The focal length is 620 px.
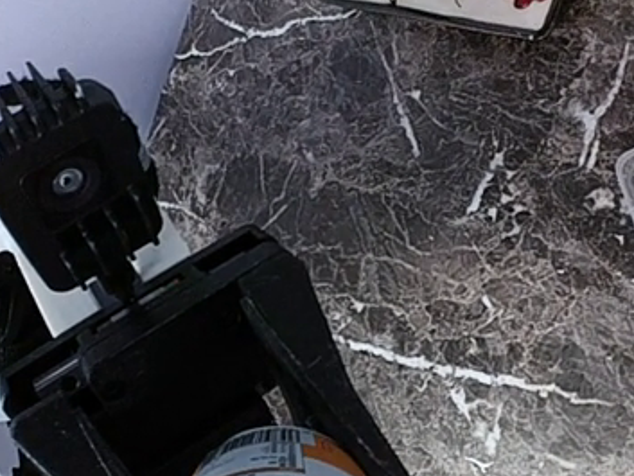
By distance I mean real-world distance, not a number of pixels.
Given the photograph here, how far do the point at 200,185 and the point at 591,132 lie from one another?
35.7cm

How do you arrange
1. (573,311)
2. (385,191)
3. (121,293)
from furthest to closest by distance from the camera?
(385,191) > (573,311) > (121,293)

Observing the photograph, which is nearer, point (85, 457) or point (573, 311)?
point (85, 457)

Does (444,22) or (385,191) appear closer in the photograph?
(444,22)

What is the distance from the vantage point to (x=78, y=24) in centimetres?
59.7

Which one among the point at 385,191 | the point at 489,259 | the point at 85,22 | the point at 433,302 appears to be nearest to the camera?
the point at 489,259

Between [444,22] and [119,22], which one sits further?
[119,22]

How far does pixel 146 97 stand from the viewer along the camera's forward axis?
26.21 inches

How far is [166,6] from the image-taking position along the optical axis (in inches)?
25.44

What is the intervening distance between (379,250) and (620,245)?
15.4cm

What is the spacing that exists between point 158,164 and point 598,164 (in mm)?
449

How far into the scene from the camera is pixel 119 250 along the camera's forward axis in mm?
159

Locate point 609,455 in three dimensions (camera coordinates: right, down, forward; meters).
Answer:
(0.139, 0.099, 0.255)

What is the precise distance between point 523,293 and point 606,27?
0.485 feet

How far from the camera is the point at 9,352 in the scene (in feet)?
0.736

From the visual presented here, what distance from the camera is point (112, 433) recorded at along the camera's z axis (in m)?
0.170

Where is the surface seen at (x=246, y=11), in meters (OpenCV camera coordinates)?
(-0.062, -0.209, 0.540)

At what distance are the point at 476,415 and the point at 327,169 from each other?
0.653 feet

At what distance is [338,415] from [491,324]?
19.4 cm

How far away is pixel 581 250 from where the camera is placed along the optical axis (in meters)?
0.286

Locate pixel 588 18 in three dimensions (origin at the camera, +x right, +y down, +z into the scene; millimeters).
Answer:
(147, -119, 298)

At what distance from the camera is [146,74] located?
660 millimetres

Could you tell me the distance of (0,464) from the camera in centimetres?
43.2
